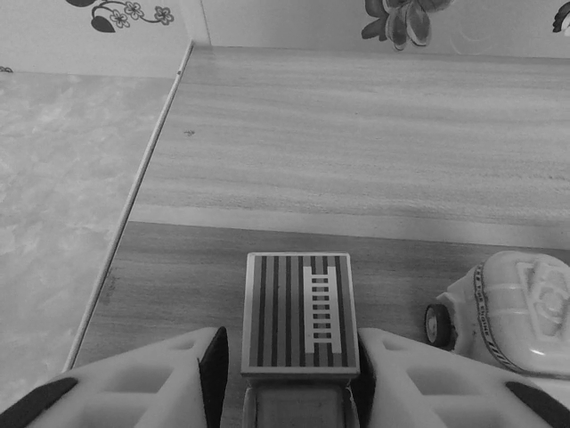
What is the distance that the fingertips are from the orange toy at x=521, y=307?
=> 57 millimeters.
